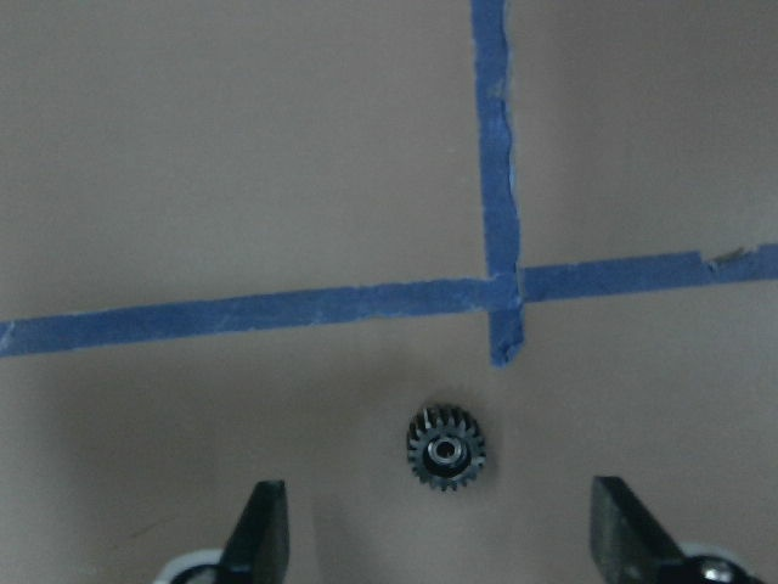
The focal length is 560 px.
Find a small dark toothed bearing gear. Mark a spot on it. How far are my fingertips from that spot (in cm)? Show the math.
Where the fingertips would meet: at (435, 496), depth ~ 16.0 cm
Small dark toothed bearing gear: at (446, 456), depth ~ 16.1 cm
Ahead = object depth - fingertip depth = 16.1 - 16.0 = 0.1 cm
Right of the fingertips ~ 0.3 cm
Down from the fingertips ~ -1.1 cm
Straight-line distance = sqrt(ahead**2 + right**2 + down**2) = sqrt(0.1**2 + 0.3**2 + (-1.1)**2) = 1.1 cm
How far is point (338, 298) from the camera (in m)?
0.16
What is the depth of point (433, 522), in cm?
17.0
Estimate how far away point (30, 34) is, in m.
0.14
